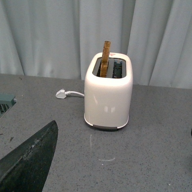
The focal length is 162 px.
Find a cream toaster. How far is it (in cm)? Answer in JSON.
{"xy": [108, 99], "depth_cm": 41.4}
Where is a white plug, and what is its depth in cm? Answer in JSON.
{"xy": [62, 94], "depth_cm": 60.0}
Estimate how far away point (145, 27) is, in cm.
59.0
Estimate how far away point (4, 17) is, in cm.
61.0
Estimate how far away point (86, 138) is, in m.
0.45
